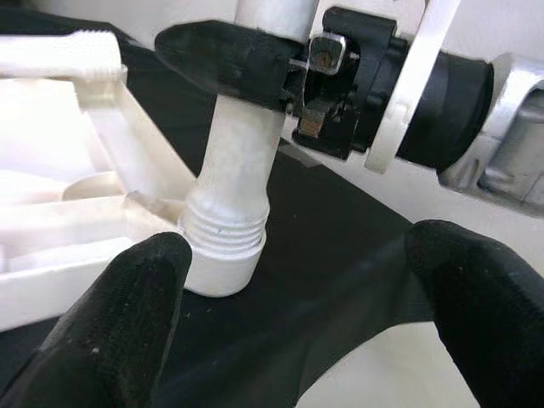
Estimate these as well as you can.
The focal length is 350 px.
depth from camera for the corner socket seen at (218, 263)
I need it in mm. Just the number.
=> 235
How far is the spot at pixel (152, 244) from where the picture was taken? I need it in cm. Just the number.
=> 8.1
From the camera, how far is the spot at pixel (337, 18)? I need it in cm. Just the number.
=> 12.3
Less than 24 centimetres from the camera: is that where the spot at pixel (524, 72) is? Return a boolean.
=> true
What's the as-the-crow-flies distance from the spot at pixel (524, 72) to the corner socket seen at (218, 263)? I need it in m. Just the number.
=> 0.189
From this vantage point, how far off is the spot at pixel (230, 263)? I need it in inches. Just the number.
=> 9.4
